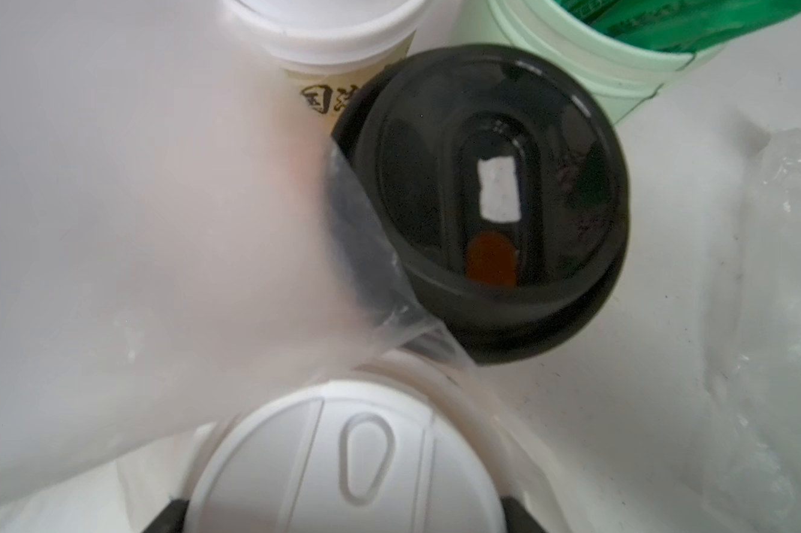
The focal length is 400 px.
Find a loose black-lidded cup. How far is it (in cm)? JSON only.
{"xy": [481, 202], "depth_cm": 10.4}
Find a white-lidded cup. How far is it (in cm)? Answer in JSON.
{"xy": [349, 451], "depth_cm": 8.4}
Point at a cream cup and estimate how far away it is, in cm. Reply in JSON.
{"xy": [319, 98], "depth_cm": 15.3}
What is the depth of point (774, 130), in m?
0.324
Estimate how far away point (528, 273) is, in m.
0.102
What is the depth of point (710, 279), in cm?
29.8
